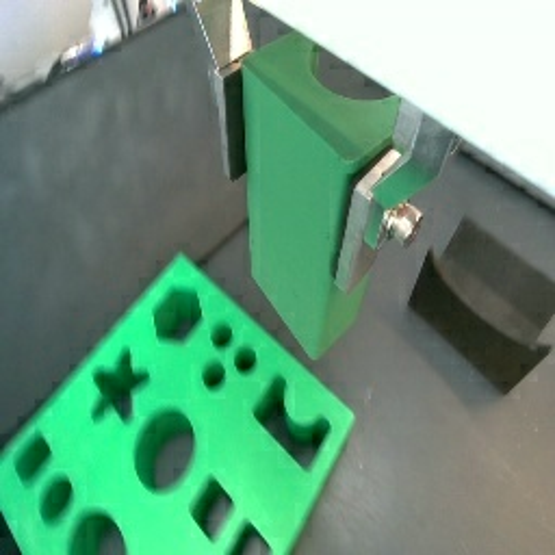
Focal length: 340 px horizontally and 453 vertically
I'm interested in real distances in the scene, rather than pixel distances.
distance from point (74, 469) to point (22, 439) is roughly 6 cm
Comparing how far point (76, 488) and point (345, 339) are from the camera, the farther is point (345, 339).
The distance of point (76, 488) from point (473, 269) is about 45 cm.
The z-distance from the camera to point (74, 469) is 29 cm.
